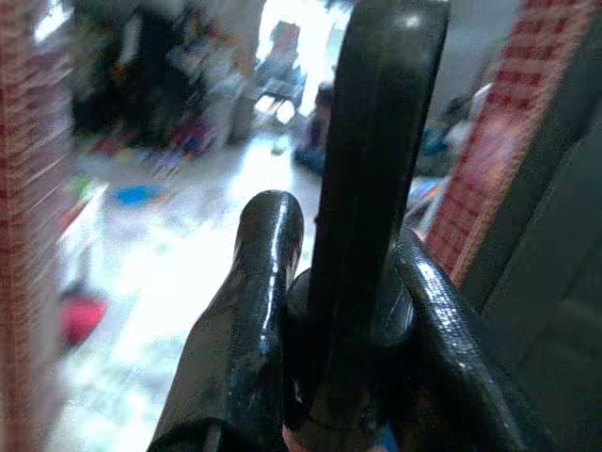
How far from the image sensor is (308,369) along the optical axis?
0.06 meters

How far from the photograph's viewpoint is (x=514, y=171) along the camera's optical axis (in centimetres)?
79.1

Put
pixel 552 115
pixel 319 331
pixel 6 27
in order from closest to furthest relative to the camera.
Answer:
1. pixel 319 331
2. pixel 6 27
3. pixel 552 115

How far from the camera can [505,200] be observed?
0.81m

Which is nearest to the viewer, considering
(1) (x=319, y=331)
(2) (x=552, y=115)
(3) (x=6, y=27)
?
(1) (x=319, y=331)

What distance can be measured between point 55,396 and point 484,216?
1.04 meters

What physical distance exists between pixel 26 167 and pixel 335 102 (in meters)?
0.59

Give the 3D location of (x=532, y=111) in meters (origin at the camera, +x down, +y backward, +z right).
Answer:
(-0.226, -0.762, 0.456)

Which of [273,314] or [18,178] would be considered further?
[18,178]

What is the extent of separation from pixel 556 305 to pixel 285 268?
969 mm

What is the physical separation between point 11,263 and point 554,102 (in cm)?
99.2

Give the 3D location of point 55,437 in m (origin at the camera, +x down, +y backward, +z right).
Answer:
(0.475, -0.843, -0.557)

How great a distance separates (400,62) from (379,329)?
42mm

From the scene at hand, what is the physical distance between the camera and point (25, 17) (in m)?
0.44

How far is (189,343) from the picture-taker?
0.06 meters

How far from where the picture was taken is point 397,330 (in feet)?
0.20

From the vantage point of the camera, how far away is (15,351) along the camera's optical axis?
0.67 metres

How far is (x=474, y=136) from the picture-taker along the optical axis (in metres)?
0.92

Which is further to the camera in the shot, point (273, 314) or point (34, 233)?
point (34, 233)

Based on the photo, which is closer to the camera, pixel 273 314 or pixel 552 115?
pixel 273 314

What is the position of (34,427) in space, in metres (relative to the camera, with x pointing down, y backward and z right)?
(0.420, -0.785, -0.563)

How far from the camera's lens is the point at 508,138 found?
2.644 ft
